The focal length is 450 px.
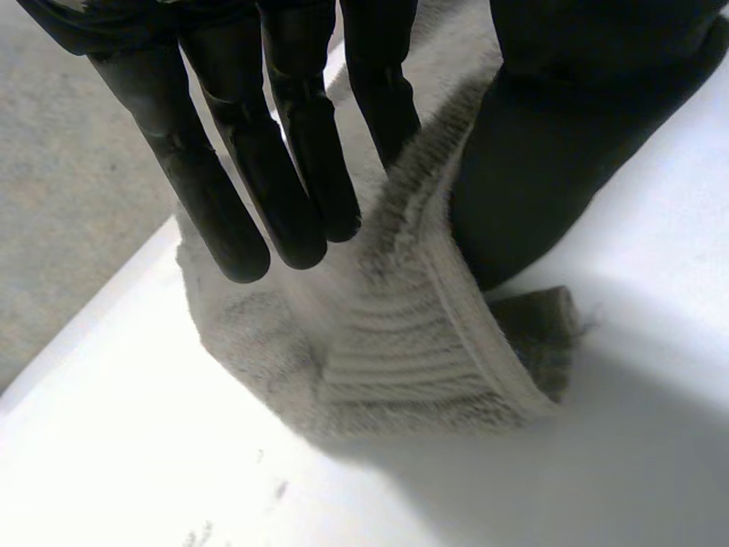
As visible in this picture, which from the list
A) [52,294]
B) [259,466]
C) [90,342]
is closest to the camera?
[259,466]

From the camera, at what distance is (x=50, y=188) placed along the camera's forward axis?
59.2 cm

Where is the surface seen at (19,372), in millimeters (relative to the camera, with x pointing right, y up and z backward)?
(-487, -134, -624)

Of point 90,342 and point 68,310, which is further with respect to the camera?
point 68,310

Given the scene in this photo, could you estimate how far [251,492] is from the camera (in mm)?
174

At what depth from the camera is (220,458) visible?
7.87 inches

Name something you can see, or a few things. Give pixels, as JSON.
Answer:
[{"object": "towel", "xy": [422, 342]}]

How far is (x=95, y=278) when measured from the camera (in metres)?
0.64

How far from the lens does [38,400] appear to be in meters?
0.47

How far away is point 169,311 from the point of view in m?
0.38

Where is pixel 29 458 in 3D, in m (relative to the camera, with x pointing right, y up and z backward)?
(-0.285, -0.153, -0.375)

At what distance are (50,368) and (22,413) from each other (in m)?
0.06

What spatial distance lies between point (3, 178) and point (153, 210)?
0.18 m

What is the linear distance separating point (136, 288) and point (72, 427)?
7.82 inches

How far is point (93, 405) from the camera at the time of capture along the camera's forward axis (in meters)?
0.35

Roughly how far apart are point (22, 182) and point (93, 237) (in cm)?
10.5

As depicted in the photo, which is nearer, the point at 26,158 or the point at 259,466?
the point at 259,466

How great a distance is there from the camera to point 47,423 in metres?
0.40
